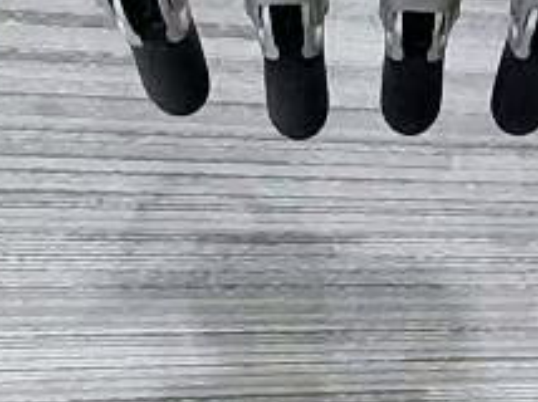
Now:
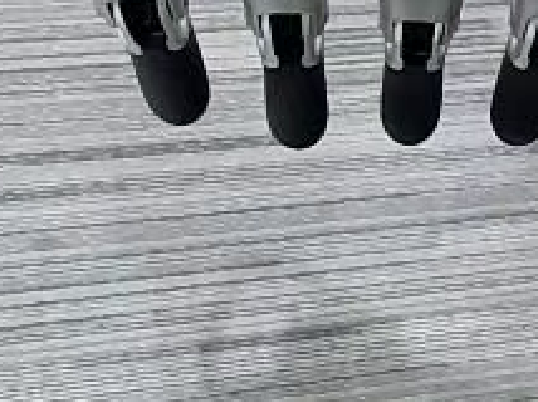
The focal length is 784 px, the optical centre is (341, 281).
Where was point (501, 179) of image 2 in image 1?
hidden
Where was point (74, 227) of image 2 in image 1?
[78, 96]
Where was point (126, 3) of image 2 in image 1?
on the gripper
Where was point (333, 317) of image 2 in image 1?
[334, 225]
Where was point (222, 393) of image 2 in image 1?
[217, 285]
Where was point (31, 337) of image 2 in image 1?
[26, 203]
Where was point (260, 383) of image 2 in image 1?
[255, 280]
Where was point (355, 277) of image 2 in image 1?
[361, 188]
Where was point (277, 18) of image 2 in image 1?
on the gripper
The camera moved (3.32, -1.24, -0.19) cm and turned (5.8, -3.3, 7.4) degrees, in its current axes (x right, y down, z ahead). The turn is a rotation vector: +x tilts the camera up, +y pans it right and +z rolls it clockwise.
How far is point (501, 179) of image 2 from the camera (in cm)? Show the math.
Same point in image 1: hidden, so can't triangulate
Depth by eye ≈ 63.2 cm
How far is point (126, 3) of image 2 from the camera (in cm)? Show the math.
Same point in image 1: it moves with the camera, so can't triangulate
Depth by eye ≈ 14.5 cm
